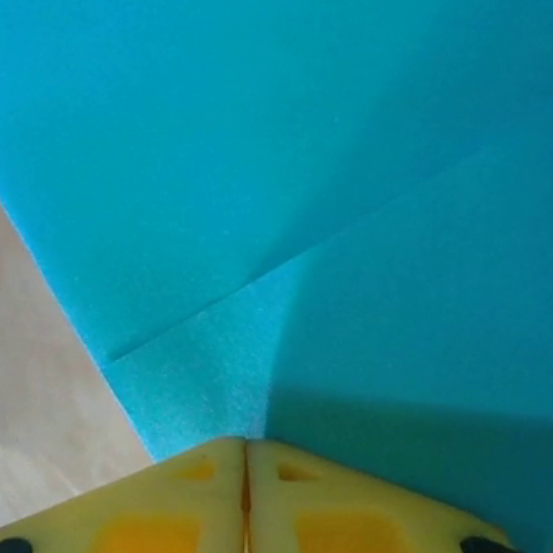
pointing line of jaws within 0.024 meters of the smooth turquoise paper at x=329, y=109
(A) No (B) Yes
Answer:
A
